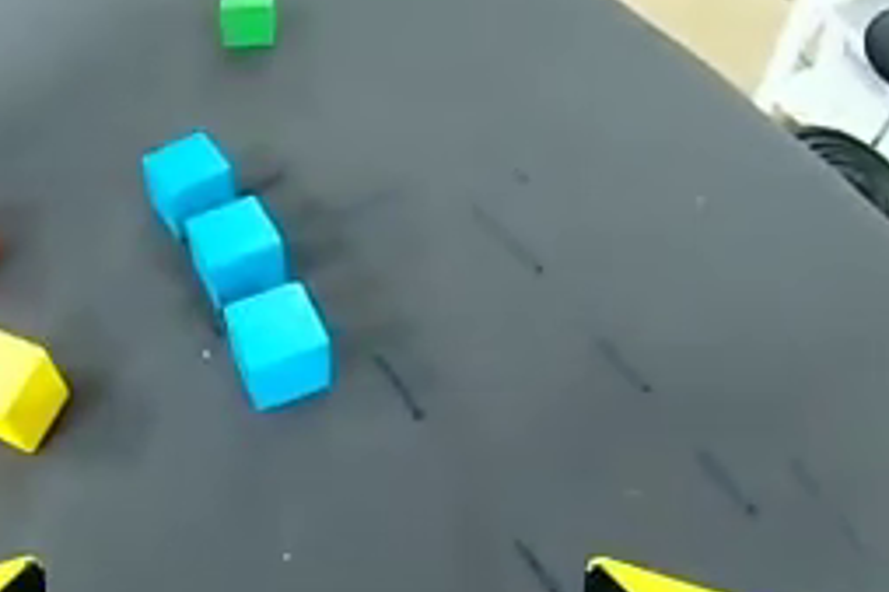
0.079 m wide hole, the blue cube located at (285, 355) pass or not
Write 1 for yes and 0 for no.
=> 1
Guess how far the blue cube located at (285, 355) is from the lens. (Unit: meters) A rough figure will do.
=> approx. 0.25 m
